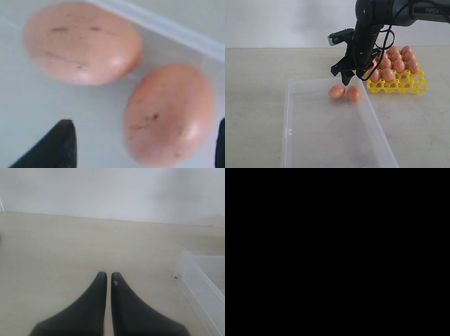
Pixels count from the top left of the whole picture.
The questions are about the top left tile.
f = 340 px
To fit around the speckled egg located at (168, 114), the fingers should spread 44 millimeters.
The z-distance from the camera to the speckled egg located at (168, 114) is 159 millimeters.
